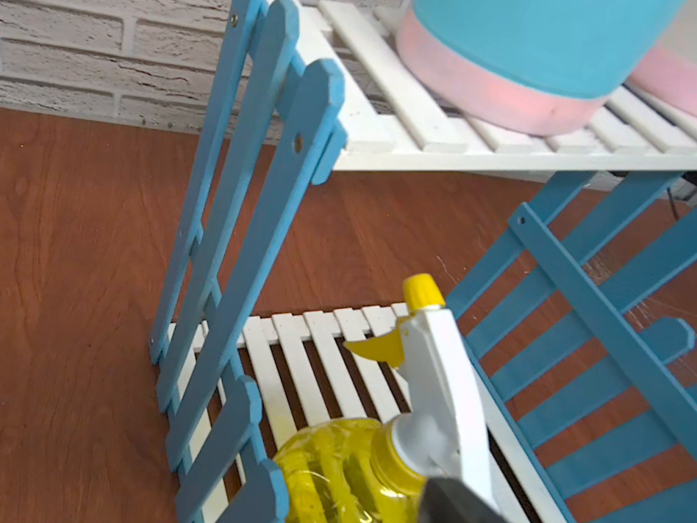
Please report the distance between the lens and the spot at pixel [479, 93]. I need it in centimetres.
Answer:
approximately 20.0 centimetres
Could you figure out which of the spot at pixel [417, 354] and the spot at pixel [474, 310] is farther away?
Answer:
the spot at pixel [474, 310]
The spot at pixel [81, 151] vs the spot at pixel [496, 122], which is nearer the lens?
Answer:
the spot at pixel [496, 122]
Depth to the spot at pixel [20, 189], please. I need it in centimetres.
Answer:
approximately 42.1 centimetres
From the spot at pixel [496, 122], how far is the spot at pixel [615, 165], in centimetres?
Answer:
approximately 6.6 centimetres
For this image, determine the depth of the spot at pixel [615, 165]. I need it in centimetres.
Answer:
approximately 24.6 centimetres
